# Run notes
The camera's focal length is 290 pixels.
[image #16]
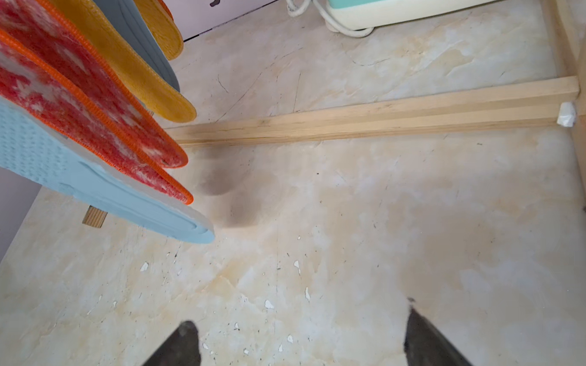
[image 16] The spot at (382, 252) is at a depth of 24.6 centimetres.
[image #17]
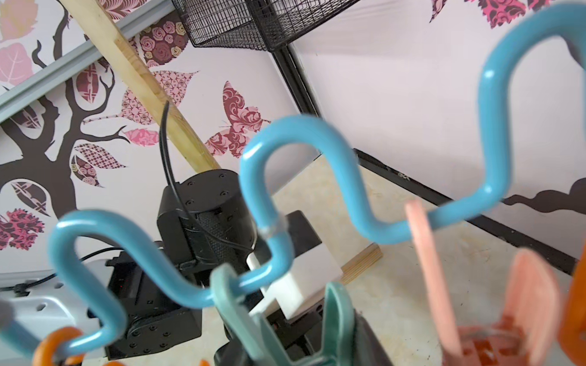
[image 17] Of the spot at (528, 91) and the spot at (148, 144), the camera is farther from the spot at (148, 144).
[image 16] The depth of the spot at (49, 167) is 19.1 centimetres.
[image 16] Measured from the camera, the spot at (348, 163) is 29.9 centimetres away.
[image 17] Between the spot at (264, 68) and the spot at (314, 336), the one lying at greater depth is the spot at (264, 68).
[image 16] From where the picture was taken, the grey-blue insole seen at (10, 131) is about 17.1 centimetres away.
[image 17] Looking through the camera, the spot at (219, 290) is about 7.7 centimetres away.
